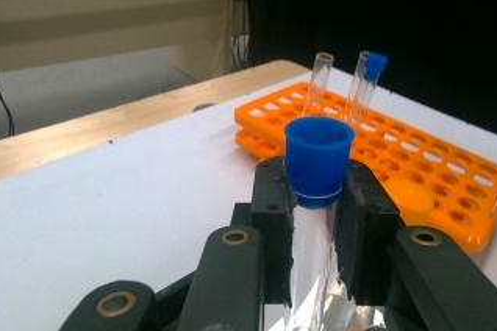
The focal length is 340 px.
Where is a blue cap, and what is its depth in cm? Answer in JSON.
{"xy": [319, 136], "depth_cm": 10.0}
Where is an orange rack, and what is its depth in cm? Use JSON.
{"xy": [402, 153], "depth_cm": 30.9}
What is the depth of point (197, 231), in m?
0.273
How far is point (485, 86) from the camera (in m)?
0.943
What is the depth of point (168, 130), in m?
0.385
